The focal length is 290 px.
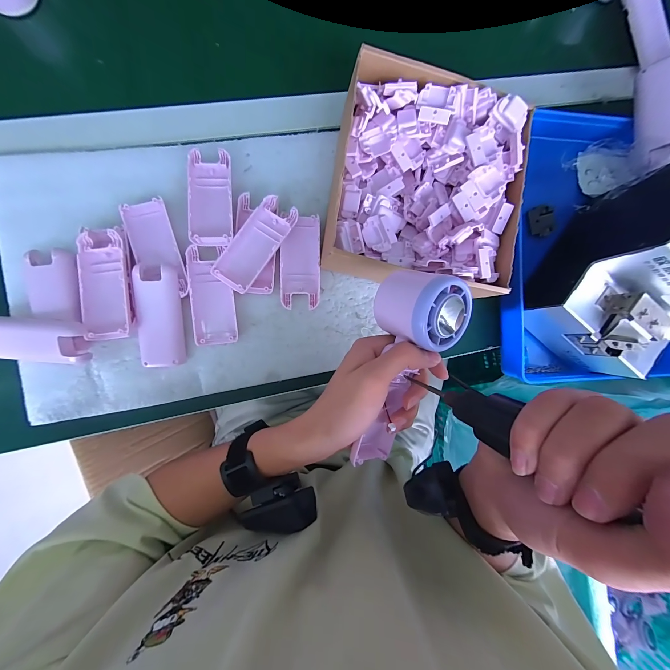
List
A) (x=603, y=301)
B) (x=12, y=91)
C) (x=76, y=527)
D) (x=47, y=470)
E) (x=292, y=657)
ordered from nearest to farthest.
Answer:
(x=292, y=657)
(x=76, y=527)
(x=603, y=301)
(x=12, y=91)
(x=47, y=470)

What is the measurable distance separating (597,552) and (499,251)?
11.18 inches

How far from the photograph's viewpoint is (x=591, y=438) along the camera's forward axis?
0.119 metres

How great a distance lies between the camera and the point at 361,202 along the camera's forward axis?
31.1cm

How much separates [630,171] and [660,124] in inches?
1.92

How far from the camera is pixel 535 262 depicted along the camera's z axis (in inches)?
14.63

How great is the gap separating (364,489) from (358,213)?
0.287m

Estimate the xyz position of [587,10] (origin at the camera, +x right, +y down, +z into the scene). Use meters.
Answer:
(0.370, -0.475, 0.425)

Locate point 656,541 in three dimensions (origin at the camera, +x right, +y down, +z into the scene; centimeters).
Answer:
(10.4, 6.7, 9.4)

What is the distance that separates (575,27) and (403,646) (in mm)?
768

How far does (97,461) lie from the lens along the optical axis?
40.3 centimetres

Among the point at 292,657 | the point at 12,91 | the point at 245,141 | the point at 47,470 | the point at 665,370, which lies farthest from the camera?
the point at 47,470

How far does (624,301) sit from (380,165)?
28.7cm

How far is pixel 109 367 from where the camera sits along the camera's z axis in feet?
1.001

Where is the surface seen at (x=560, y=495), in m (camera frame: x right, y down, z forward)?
(0.097, 0.070, 0.125)

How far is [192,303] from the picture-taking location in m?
0.303

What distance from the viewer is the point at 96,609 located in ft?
0.624

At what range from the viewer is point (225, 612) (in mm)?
170

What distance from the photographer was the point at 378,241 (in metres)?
0.311

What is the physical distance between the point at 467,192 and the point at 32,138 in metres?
0.469

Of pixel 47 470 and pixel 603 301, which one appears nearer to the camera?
pixel 603 301

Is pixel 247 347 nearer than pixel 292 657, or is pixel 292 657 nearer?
pixel 292 657

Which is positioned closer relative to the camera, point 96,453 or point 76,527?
point 76,527
